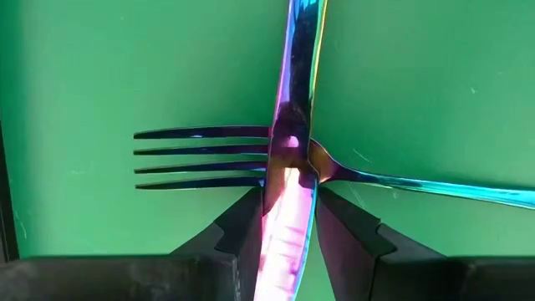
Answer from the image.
Input: Reading across the image the way English is read, which one comes later, the fork at (x=207, y=150) or the knife at (x=288, y=212)?
Output: The knife.
Input: If this photo were flipped upside down, would the fork at (x=207, y=150) appear above the knife at (x=288, y=212)?
Output: No.
Input: If the fork at (x=207, y=150) is struck on the side facing toward the knife at (x=288, y=212), which way does it get knocked from the camera's view, right or left?
Output: Left.
